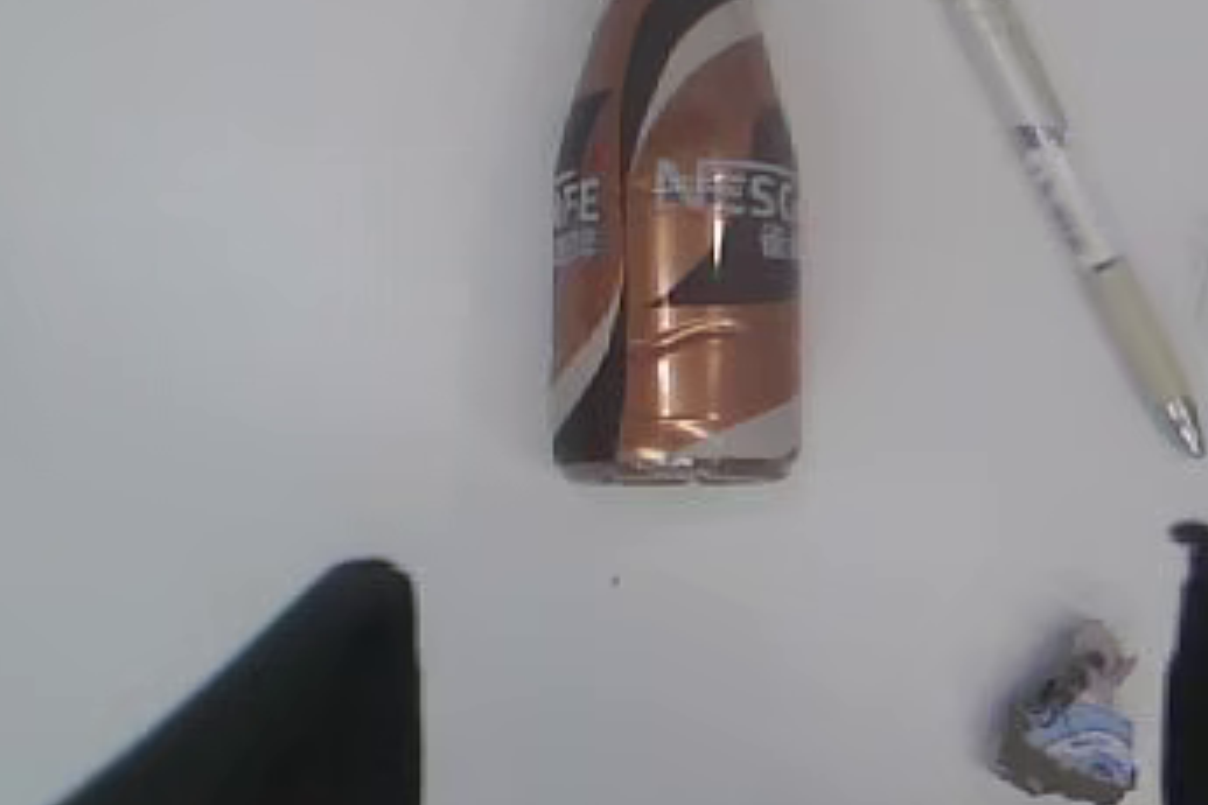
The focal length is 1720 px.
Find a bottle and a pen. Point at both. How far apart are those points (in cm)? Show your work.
Bottle: at (674, 176), depth ~ 37.7 cm
Pen: at (985, 19), depth ~ 44.0 cm
Offset in the image plane ~ 8.7 cm
Depth offset = 44.0 - 37.7 = 6.3 cm
Total distance = sqrt(offset in the image plane**2 + depth offset**2) = sqrt(8.7**2 + 6.3**2) = 10.7 cm
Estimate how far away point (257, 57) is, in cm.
42.1
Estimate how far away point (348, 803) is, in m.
0.10
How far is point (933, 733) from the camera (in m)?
0.43
